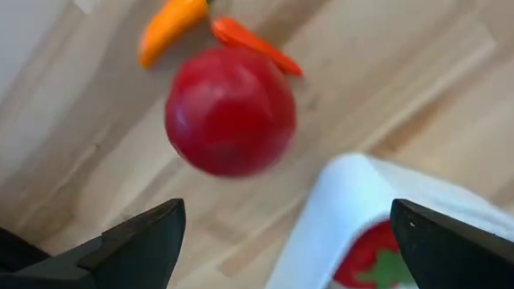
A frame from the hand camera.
Question: Robot self-check: advance 2cm in gripper direction; still short of the round red toy fruit @ 230,112? Write 1 for yes and 0 for no.
Answer: 1

Question: Distance and direction, both horizontal and vertical, from the gripper's aim to the round red toy fruit @ 230,112? Answer in cm.
Answer: left 2.6cm; up 3.3cm

